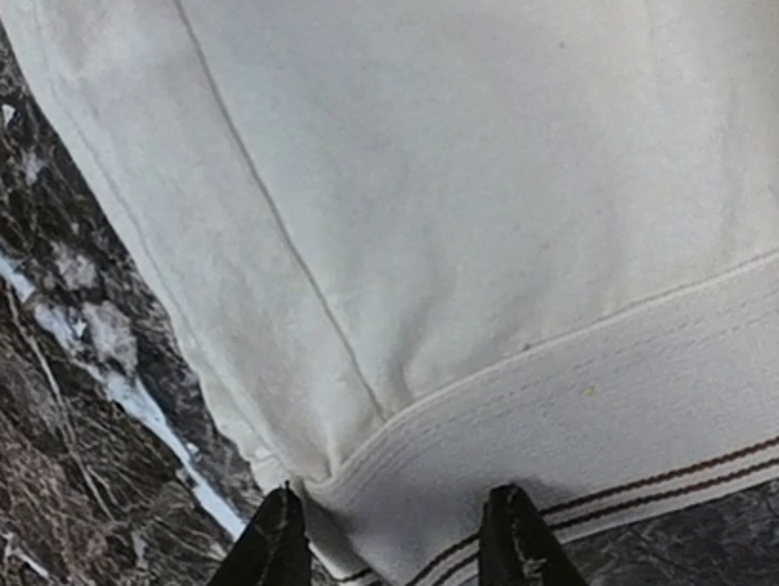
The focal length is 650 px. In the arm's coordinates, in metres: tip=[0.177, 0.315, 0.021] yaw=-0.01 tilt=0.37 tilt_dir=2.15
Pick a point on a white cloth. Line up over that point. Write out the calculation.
White cloth: pixel (536, 122)
Where the gripper would land: (398, 532)
Error right in the picture ≈ 0.018 m
Error up in the picture ≈ 0.065 m
Picture right, in the arm's axes = (cos(yaw), sin(yaw)) = (cos(-0.01), sin(-0.01)) = (1.000, -0.010)
Picture up, in the arm's axes = (-sin(yaw), cos(yaw)) = (0.010, 1.000)
Move = error right × picture right + error up × picture up = 0.018 × (1.000, -0.010) + 0.065 × (0.010, 1.000) = (0.019, 0.065) m
Goal = tip + move = (0.177, 0.315) + (0.019, 0.065) = (0.196, 0.380) m
Length of the move = √(0.019² + 0.065²) = 0.068 m
Lined up already (within 0.02 m)? 0.068 ≥ 0.02, so no
